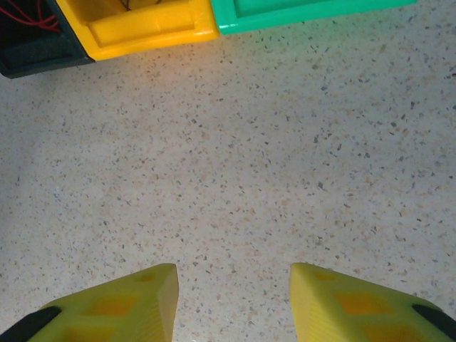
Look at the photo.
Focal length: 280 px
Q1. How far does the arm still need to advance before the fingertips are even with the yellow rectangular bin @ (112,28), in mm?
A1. 174 mm

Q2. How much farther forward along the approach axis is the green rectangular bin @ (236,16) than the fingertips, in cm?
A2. 14.1 cm

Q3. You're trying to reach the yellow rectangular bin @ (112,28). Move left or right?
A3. left

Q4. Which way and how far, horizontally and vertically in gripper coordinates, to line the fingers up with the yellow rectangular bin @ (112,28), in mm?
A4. left: 93 mm and up: 78 mm

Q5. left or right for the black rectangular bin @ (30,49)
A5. left

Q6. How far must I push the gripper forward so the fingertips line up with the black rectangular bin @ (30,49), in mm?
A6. 208 mm

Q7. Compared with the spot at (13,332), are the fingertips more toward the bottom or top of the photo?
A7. top

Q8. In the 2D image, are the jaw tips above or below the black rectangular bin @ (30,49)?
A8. below

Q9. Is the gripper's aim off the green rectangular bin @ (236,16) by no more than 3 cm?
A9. no

